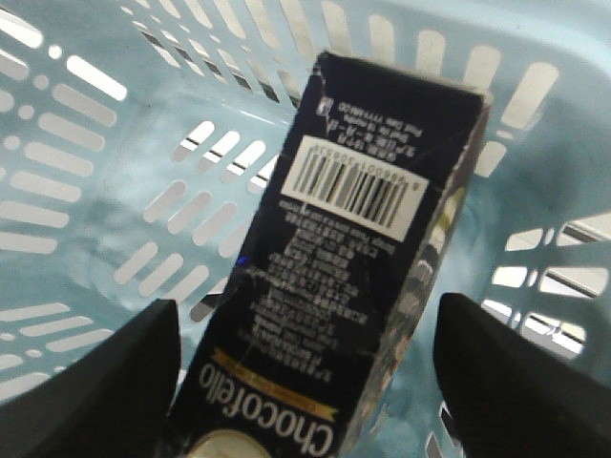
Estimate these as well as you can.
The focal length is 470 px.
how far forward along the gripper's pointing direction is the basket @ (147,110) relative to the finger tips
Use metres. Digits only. 0.203
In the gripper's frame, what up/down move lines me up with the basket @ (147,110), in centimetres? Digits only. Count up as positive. 2.5
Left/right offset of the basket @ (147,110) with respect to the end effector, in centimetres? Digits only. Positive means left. 9.8
